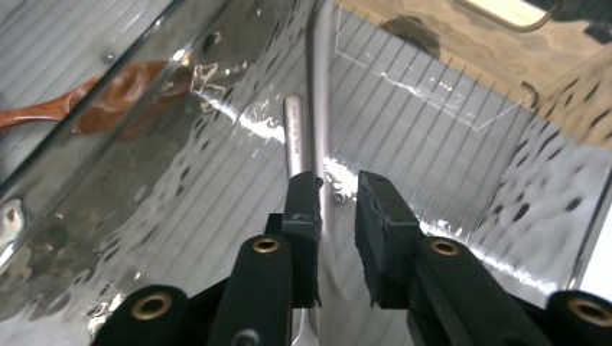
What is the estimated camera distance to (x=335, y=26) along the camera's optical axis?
0.199 metres

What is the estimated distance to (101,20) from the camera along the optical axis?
7.91 inches

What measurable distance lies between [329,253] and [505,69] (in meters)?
0.150

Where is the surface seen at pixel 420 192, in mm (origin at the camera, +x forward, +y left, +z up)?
(175, -65, -10)

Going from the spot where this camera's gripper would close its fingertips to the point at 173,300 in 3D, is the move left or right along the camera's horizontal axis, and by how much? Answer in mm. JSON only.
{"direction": "left", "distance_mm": 33}

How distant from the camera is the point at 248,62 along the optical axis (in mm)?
173

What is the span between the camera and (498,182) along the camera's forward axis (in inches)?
6.97

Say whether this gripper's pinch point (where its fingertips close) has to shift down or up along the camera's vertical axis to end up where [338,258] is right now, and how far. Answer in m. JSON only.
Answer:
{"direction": "down", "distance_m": 0.037}

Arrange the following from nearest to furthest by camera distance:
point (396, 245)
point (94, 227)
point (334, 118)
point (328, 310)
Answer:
1. point (396, 245)
2. point (94, 227)
3. point (328, 310)
4. point (334, 118)

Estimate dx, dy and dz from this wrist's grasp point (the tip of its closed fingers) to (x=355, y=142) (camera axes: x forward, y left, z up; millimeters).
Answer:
(69, -20, 27)

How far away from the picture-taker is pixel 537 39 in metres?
0.166

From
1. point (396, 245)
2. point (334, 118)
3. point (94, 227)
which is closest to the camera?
point (396, 245)

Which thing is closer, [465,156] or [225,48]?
[225,48]

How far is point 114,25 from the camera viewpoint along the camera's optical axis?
20.0cm

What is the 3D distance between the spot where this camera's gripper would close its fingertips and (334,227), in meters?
0.063

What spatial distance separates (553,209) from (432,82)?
0.097 meters

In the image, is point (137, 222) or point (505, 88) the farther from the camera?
point (505, 88)

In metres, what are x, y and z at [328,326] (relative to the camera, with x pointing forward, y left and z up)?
(0.160, -0.012, -0.078)

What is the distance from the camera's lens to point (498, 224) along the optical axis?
163mm

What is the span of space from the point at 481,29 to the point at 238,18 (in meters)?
0.135

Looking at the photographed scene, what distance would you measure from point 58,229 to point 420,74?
19.8 centimetres

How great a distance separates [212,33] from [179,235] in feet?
0.343

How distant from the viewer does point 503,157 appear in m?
0.180

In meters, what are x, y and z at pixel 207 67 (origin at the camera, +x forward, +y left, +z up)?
(0.139, 0.044, 0.048)

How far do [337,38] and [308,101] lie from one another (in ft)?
0.156

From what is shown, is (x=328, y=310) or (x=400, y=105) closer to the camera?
(x=328, y=310)

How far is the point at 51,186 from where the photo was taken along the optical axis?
10.2 cm
